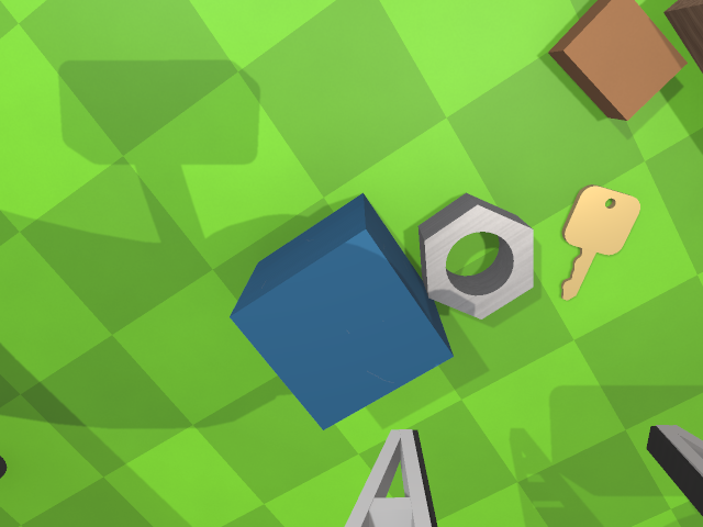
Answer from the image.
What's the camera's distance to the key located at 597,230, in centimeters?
It's roughly 20.2 centimeters from the lens.
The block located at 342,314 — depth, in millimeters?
The depth is 162 millimeters.
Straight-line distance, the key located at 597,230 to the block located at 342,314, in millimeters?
It comes to 110 millimeters.
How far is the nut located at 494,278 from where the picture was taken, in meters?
That's 0.200 meters.
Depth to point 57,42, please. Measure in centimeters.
Approximately 18.4 centimeters.
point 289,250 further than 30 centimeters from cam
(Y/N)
N
